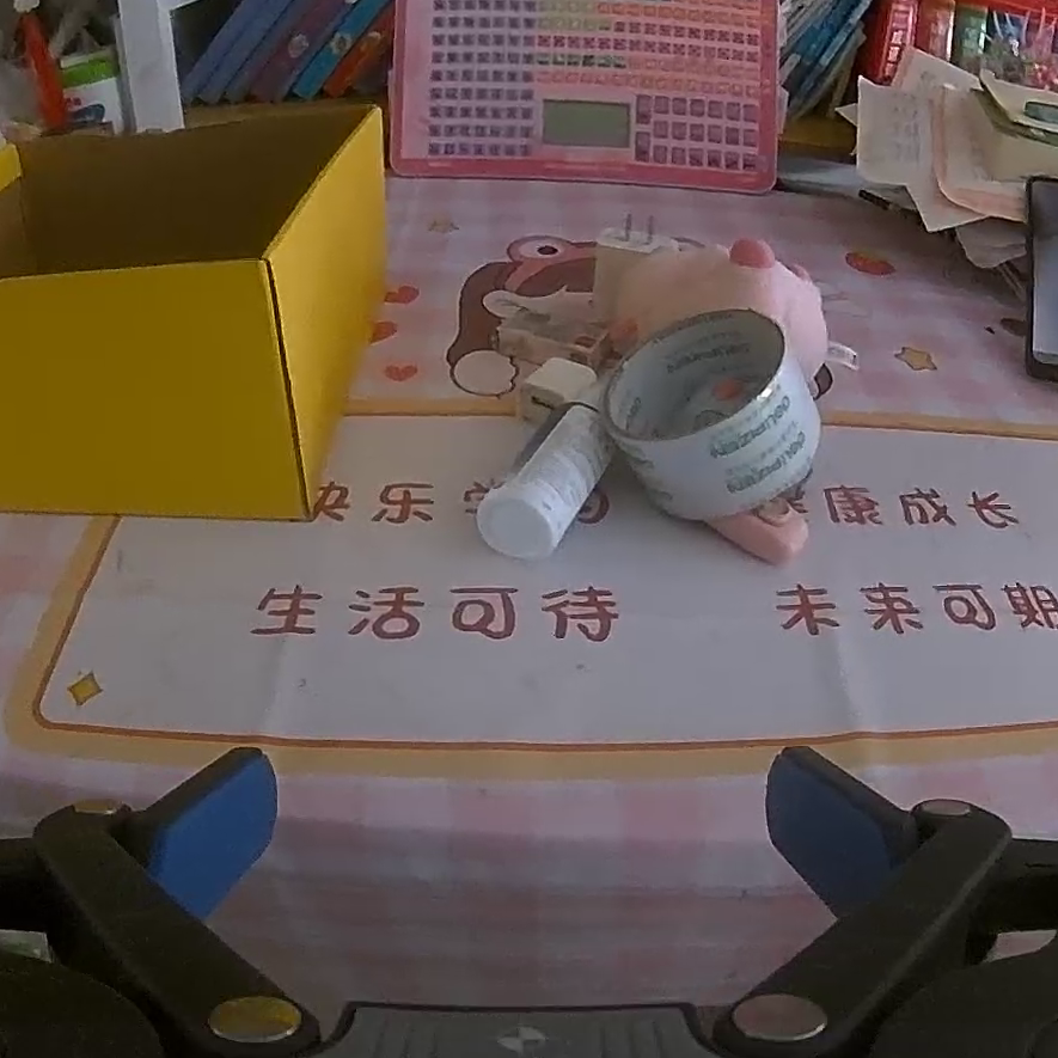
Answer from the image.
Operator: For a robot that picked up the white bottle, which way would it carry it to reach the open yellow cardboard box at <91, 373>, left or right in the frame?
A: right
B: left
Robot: B
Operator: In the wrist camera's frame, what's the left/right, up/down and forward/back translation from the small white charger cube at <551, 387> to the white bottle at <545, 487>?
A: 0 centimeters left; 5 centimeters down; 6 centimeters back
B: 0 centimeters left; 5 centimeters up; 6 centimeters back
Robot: A
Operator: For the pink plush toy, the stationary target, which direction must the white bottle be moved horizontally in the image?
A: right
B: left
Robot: A
